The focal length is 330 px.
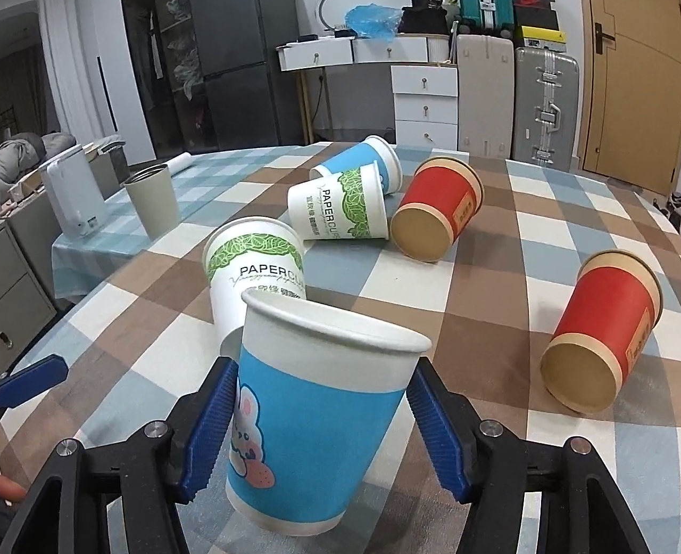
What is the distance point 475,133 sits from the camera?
1.630 meters

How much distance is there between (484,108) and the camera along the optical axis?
1522mm

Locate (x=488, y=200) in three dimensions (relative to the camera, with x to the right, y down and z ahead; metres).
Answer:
(0.185, -0.095, 0.372)

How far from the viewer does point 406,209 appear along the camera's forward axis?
10.09 inches

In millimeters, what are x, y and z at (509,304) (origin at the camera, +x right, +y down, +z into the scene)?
(131, 21, 228)

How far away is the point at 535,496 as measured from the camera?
4.59 inches

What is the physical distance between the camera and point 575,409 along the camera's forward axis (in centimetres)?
14.6

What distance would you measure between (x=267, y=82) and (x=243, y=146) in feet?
1.813

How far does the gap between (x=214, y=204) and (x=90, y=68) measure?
3.658 m

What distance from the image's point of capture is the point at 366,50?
1.595 meters

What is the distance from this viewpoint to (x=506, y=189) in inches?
15.62

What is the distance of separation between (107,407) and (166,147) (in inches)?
127.33

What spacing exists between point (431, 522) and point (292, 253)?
0.181m

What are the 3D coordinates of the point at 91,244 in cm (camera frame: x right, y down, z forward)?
(-57.5, -7.9, 59.5)

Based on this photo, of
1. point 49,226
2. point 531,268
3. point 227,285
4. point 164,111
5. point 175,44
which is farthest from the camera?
point 164,111

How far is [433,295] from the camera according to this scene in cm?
24.4

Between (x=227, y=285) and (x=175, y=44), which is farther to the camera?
(x=175, y=44)

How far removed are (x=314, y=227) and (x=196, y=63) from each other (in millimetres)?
2623

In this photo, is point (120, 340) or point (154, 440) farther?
point (120, 340)

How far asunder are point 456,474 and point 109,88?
378.2 centimetres

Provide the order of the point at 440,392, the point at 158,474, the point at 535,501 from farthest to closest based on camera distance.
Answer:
the point at 535,501
the point at 440,392
the point at 158,474

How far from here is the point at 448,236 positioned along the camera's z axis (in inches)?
9.89

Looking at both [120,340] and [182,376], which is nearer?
[182,376]
